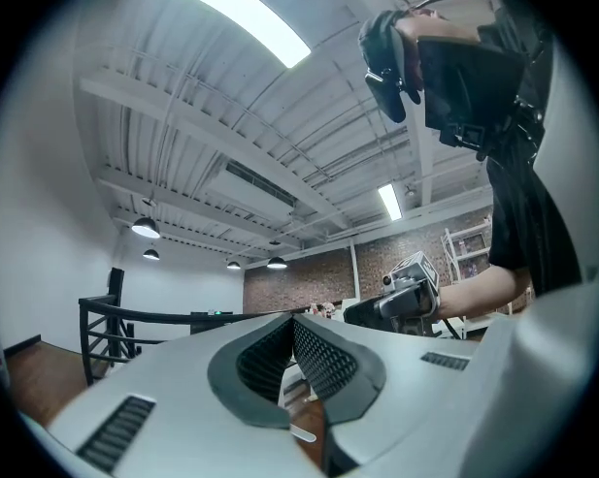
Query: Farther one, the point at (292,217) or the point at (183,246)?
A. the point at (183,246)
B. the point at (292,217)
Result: A
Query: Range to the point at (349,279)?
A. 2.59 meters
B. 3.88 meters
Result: B
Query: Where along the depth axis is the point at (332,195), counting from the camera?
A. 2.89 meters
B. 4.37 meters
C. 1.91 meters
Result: A
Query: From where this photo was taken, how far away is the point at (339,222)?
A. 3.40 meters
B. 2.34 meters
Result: A
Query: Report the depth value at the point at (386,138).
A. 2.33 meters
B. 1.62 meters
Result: B
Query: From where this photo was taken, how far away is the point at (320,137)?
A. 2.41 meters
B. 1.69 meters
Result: B
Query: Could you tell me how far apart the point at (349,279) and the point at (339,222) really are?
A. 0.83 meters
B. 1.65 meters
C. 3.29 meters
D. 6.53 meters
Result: B
